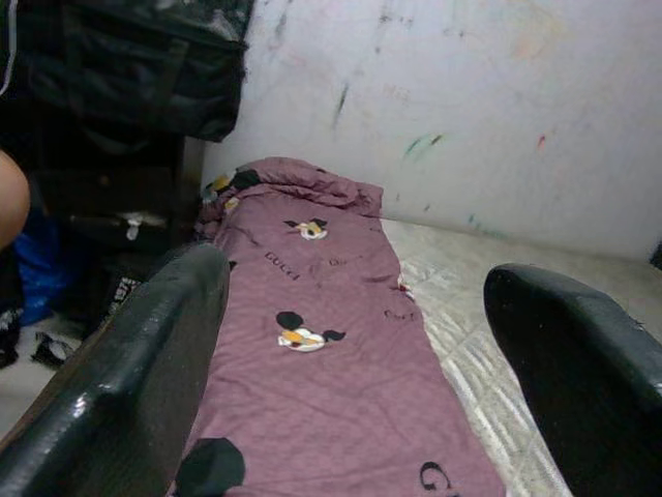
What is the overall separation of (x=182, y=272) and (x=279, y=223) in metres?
1.116

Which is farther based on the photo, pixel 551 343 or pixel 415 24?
pixel 415 24

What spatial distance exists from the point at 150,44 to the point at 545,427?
3.229 feet

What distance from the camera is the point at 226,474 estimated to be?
51.0cm

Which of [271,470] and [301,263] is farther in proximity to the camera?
[301,263]

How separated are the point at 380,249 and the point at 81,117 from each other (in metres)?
0.779

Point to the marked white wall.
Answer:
[464, 104]

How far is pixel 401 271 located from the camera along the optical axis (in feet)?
3.837

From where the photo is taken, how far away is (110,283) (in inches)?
40.06

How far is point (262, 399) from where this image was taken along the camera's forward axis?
0.628 meters

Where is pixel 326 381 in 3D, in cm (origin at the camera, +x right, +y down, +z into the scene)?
(-1.2, 22.0, 68.7)

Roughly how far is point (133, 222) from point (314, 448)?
0.755 m

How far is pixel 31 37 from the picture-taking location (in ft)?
2.686

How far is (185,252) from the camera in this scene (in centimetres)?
9.1

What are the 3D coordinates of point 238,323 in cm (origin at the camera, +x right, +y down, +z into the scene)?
(-17.6, 14.2, 78.1)

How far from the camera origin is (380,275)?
104.1 centimetres

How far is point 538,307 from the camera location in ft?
0.265

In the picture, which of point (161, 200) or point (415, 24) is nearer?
point (161, 200)
